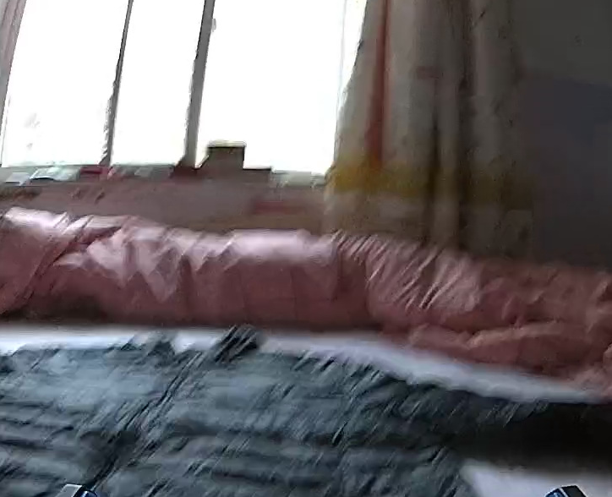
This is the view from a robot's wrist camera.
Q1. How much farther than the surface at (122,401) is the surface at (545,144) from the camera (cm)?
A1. About 99.7 cm.

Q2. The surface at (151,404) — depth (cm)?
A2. About 48.2 cm.

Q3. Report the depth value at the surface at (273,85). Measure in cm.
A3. About 163.3 cm.

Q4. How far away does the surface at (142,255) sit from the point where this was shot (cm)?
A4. About 112.9 cm.

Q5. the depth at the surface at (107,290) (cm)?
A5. About 105.3 cm.

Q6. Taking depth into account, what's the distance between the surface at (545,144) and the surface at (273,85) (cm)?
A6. About 86.5 cm.

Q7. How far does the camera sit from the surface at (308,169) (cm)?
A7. About 161.8 cm.

